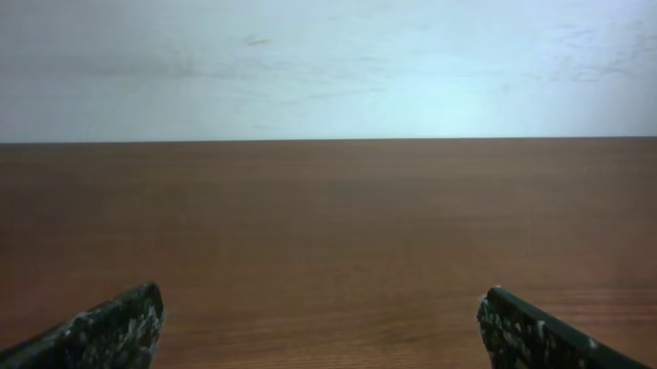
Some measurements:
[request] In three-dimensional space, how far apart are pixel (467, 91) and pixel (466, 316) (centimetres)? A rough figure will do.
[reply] I get 45 cm.
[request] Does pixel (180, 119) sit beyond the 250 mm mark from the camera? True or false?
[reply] true
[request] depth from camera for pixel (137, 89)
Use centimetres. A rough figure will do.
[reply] Roughly 57 cm.
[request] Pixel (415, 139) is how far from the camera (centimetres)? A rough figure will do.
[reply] Its depth is about 65 cm.
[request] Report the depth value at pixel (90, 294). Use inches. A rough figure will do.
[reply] Depth: 12 in.
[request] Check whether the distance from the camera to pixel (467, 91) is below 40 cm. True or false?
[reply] false
